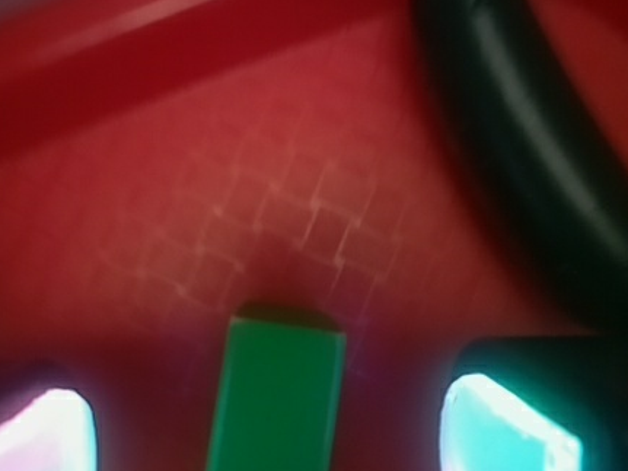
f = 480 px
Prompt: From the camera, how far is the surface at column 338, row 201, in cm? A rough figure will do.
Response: 10 centimeters

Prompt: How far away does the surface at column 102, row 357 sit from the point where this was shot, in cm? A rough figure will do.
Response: 9 centimeters

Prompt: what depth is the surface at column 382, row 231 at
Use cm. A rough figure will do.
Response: 10 centimeters

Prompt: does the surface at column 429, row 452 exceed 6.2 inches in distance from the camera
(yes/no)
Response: no

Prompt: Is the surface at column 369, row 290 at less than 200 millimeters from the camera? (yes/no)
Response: yes

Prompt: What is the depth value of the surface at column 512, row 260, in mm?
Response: 105 millimeters

